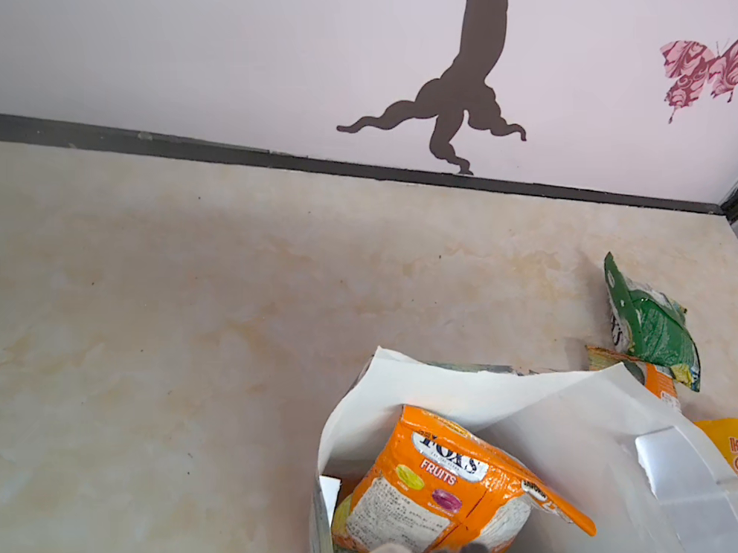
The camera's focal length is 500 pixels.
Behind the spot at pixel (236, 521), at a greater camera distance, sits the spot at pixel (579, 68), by 19.3cm.
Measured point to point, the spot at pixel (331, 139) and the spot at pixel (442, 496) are 43.8cm apart.
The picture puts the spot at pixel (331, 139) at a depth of 60.9cm.
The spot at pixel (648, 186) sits 77.8cm from the camera.
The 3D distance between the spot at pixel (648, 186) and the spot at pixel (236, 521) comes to 75.5cm.
